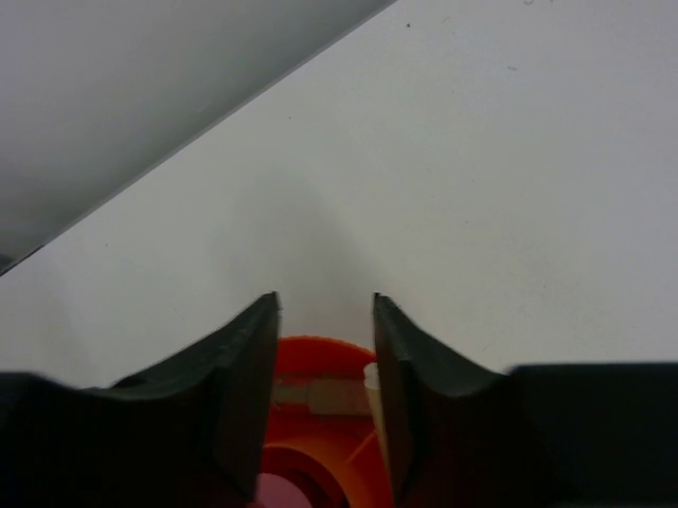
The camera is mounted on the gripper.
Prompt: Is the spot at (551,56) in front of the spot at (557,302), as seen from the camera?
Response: no

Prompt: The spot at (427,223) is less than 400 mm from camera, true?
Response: yes

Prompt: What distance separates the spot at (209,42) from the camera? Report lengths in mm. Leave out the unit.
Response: 420

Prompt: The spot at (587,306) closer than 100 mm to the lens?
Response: no

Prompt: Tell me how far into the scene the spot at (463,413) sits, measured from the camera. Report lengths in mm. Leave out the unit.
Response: 45

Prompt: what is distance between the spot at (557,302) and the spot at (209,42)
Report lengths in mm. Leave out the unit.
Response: 400

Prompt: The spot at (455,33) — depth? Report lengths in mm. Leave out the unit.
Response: 358

